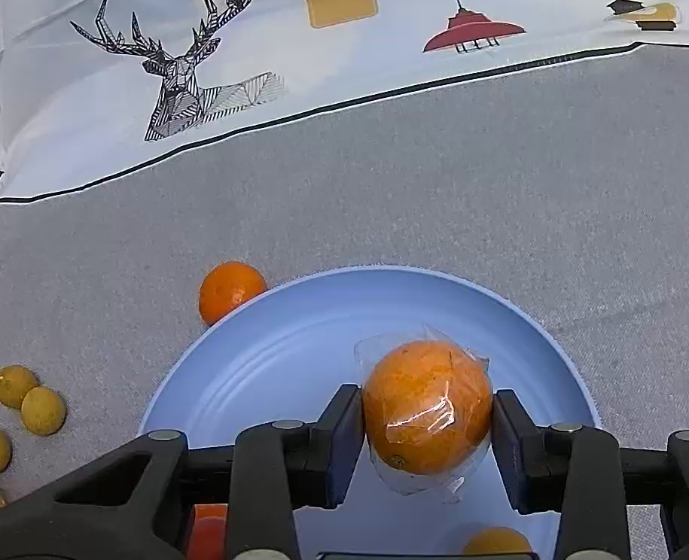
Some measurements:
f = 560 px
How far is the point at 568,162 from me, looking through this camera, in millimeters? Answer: 301 millimeters
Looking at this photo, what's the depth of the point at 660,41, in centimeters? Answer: 33.9 centimeters
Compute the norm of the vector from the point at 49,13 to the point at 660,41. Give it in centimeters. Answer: 53.6 centimeters
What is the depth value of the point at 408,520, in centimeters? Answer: 20.7 centimeters
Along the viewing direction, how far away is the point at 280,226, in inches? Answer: 13.0 inches
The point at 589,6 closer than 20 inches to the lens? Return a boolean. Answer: true
